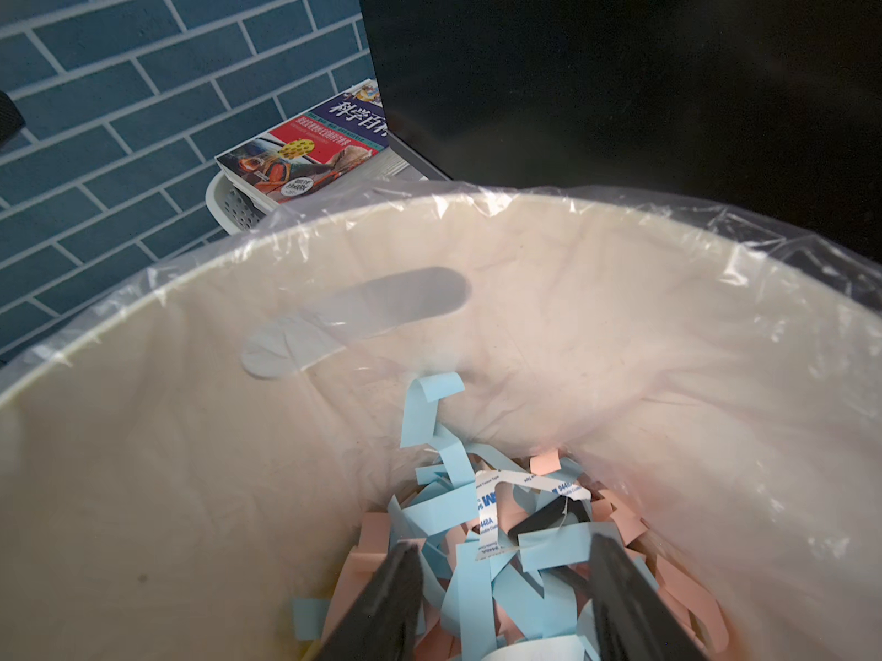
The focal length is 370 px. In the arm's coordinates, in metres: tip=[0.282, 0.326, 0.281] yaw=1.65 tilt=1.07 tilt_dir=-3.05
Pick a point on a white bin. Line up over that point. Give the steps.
White bin: at (189, 457)
Where the gripper would land: (502, 588)
Gap right in the picture ~ -0.110 m
Gap up in the picture ~ 0.031 m
Picture right, in the arm's axes = (cos(yaw), sin(yaw)) = (cos(1.65), sin(1.65)) = (-0.079, 0.997)
Picture up, in the arm's axes = (-sin(yaw), cos(yaw)) = (-0.997, -0.079)
Move = gap right * picture right + gap up * picture up = -0.110 * (-0.079, 0.997) + 0.031 * (-0.997, -0.079) = (-0.022, -0.112) m
Goal = tip + move = (0.282, 0.326) + (-0.022, -0.112) = (0.260, 0.214) m
Distance to move = sqrt((-0.022)**2 + (-0.112)**2) = 0.114 m
Lined up before moving (within 0.02 m)? 0.114 >= 0.02, so no
